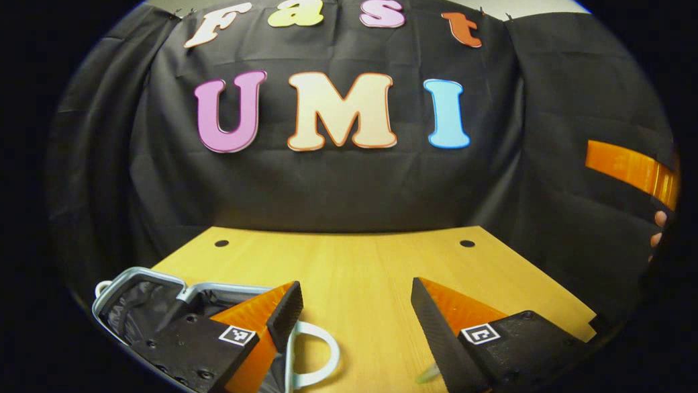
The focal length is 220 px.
Of the point at 311,291 and the point at 292,50, which one is farther from the camera?
Farther: the point at 292,50
How far off is the point at 450,134 from whoever took this picture, in centimetres?
65.0 cm or so.
Give the depth of the point at 445,177 relative to the camera. (Unit: centimetres)
Looks like 68.7 cm.
Q: distance between the point at 209,215 and the point at 450,134, in centimetres?
Looks like 96.3 cm.
Could you estimate how far the point at 421,112 is from the camera, in centimetres?
Looks like 63.3 cm.
Need depth of the point at 209,215 from the camera. (Unit: centimetres)
Roughly 72.8 cm from the viewpoint.
I want to know how far the point at 421,112 is from the point at 541,154. (Unit: centimetres)
~50.4 cm
Compute the norm of the vector from the point at 292,50 to the point at 445,177. (Unit: centimetres)
They're about 74.3 cm apart.
